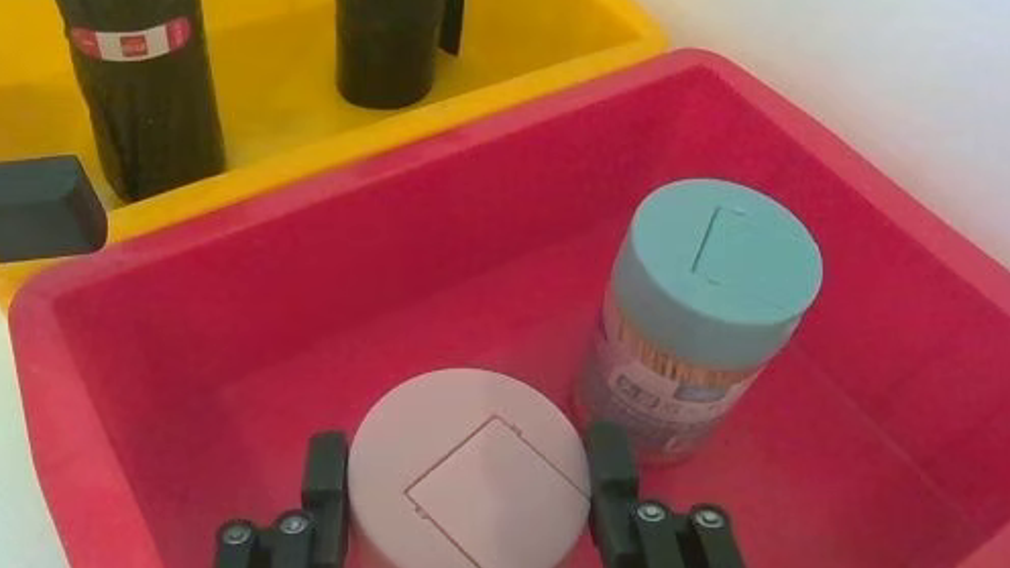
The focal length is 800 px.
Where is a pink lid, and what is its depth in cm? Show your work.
Position in the image: (469, 479)
Opposite edges: (351, 495), (587, 495)
Span in pixels = 587 − 351 = 236 px
True span ≈ 4.7 cm
Depth = focal length × true span / span in pixels = 800 × 4.7 / 236 = 15.9 cm
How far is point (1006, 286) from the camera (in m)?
0.216
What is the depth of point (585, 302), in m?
0.284
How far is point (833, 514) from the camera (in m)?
0.243
